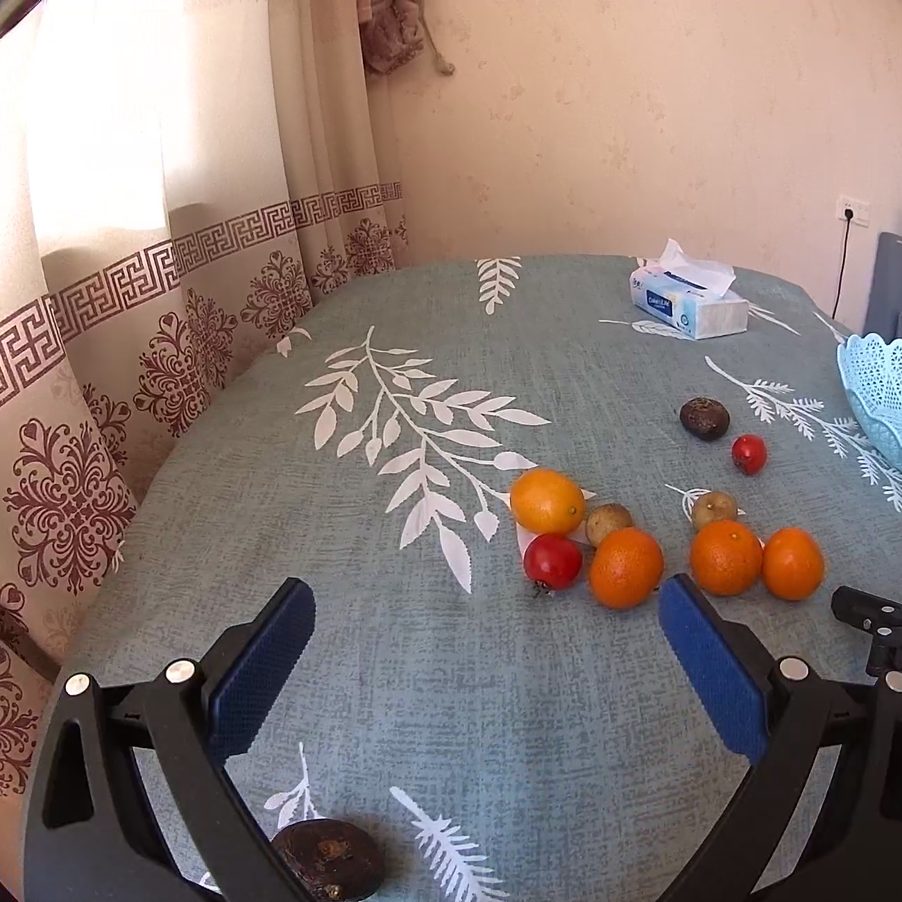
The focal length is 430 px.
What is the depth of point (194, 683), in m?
0.060
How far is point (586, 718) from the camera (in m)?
0.153
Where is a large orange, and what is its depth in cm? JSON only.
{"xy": [726, 556], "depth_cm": 18.2}
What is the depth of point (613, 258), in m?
0.576
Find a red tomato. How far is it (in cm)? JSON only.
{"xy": [553, 558], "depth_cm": 20.1}
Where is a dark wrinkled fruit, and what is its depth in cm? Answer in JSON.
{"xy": [703, 418], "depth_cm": 28.4}
